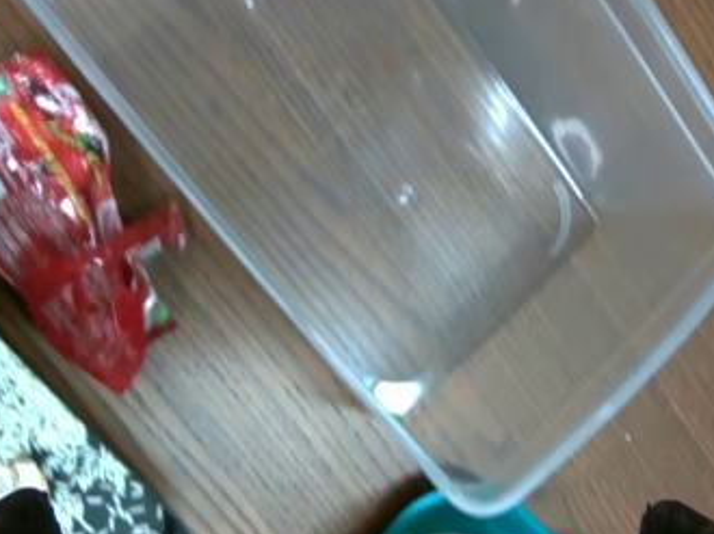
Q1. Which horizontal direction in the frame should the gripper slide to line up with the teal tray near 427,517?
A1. Right

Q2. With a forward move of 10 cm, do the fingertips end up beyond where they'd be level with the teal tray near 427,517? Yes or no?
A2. No

